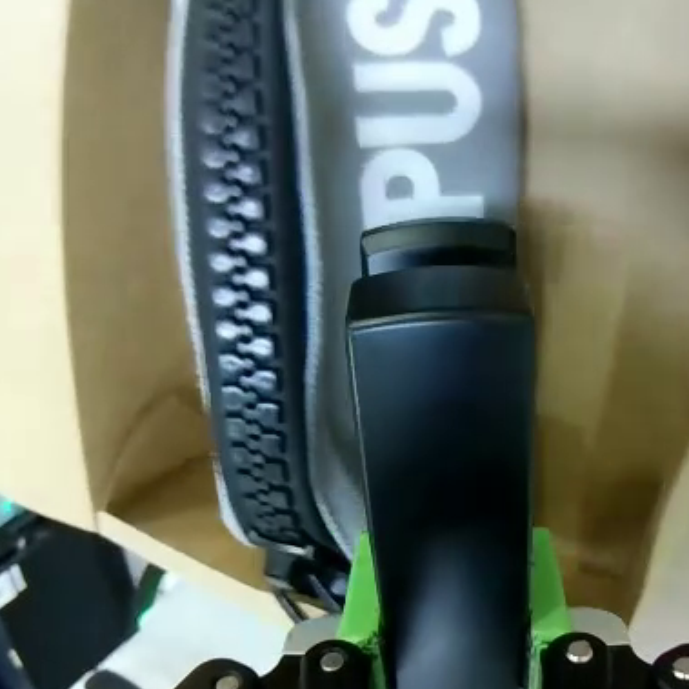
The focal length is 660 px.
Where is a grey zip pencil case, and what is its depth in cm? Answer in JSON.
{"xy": [402, 109], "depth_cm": 16.8}
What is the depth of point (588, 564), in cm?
24.0
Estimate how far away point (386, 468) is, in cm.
10.6
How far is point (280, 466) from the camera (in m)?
0.163
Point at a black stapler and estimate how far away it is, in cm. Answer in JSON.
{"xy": [440, 457], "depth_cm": 10.5}
